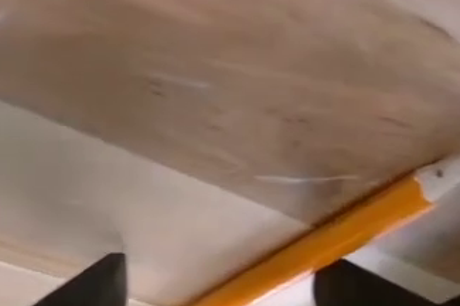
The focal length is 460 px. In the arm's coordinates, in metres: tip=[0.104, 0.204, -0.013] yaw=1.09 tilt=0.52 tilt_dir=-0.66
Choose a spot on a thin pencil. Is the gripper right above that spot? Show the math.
Thin pencil: at (316, 255)
Going straight down, the gripper lands at: (227, 253)
Offset right in the picture ≈ 0.019 m
Offset up in the picture ≈ 0.007 m
Picture right, in the arm's axes = (cos(yaw), sin(yaw)) = (cos(1.09), sin(1.09)) = (0.462, 0.887)
Picture up, in the arm's axes = (-sin(yaw), cos(yaw)) = (-0.887, 0.462)
Move = offset right * picture right + offset up * picture up = 0.019 * (0.462, 0.887) + 0.007 * (-0.887, 0.462) = (0.003, 0.020) m
New position = tip + move = (0.104, 0.204) + (0.003, 0.020) = (0.107, 0.224) m
Length of the move = sqrt(0.003^2 + 0.020^2) = 0.02022 m
Lined up (within 0.02 m)? 0.02022 >= 0.02, so no
